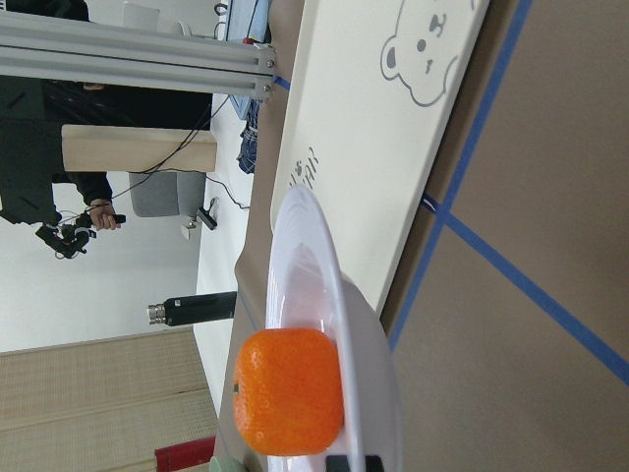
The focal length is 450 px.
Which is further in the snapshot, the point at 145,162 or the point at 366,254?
the point at 145,162

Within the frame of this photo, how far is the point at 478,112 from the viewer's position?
0.308 metres

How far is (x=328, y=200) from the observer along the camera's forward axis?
50.2 centimetres

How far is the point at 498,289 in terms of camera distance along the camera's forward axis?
0.302 metres

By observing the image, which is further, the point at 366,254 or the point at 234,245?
the point at 234,245

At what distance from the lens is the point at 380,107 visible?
40.4 cm

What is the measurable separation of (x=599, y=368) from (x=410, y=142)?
20.8 centimetres

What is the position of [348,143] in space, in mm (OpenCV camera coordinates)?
(33, -92, 458)

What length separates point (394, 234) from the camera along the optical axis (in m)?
0.396

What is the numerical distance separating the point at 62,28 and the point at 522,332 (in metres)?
0.543

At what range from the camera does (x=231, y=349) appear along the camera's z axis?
2.971 feet

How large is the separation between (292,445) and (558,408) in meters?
0.179

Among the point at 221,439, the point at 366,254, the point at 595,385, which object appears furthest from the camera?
the point at 221,439

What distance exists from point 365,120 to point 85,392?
6.986 feet

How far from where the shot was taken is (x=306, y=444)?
176mm

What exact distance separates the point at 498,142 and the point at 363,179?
16.1cm

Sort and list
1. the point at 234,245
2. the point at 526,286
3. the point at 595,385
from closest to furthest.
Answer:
1. the point at 595,385
2. the point at 526,286
3. the point at 234,245

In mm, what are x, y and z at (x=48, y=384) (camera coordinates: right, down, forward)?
(-1211, 682, 2055)

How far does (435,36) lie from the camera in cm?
33.6

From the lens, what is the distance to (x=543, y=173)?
266 millimetres

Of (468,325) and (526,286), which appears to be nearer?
(526,286)

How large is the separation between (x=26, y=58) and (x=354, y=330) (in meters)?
0.524

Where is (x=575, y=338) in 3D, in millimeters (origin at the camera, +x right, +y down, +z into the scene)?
(146, 59, 255)
